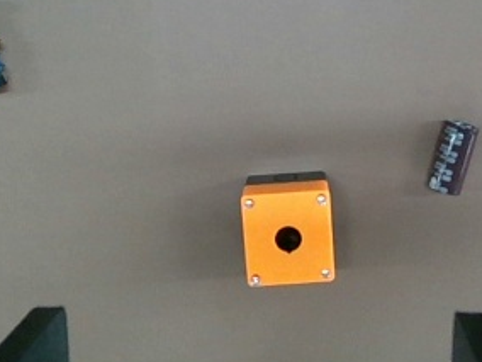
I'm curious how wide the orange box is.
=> Approximately 0.072 m.
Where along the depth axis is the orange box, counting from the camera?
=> Approximately 0.533 m.
